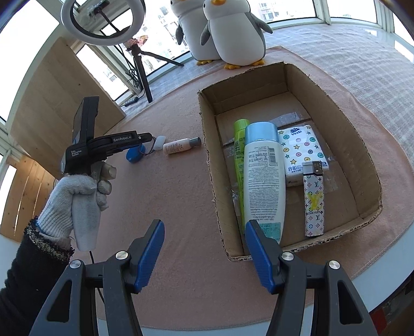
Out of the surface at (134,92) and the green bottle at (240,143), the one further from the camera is the surface at (134,92).
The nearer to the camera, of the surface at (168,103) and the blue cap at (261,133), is the blue cap at (261,133).
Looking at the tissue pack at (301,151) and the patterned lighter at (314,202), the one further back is the tissue pack.
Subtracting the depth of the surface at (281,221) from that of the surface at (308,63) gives 0.14 meters.
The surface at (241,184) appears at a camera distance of 0.21 meters.
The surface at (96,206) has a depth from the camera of 0.22 meters.
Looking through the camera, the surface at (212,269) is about 0.19 meters away.
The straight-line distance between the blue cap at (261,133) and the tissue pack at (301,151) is 0.05 meters.
